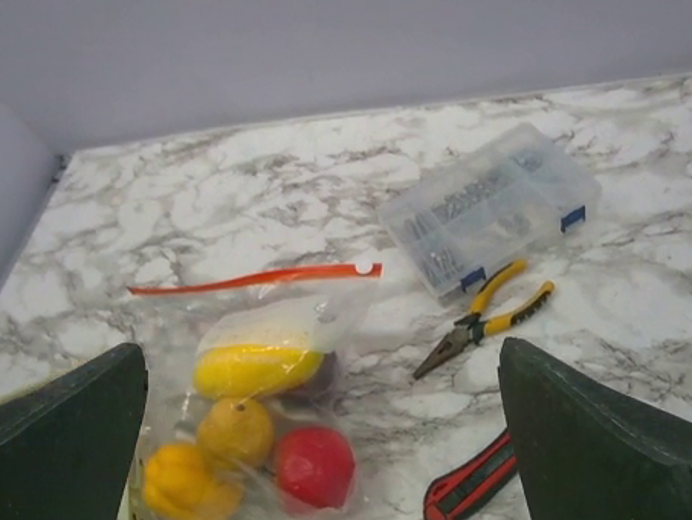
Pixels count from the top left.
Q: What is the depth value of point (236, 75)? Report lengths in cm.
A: 83.7 cm.
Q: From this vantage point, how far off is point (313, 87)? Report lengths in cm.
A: 83.1 cm.
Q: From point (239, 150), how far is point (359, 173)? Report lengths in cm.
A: 20.8 cm.
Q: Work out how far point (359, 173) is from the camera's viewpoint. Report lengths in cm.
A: 77.3 cm.
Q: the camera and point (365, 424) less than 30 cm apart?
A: No.
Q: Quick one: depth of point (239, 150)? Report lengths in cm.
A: 87.8 cm.
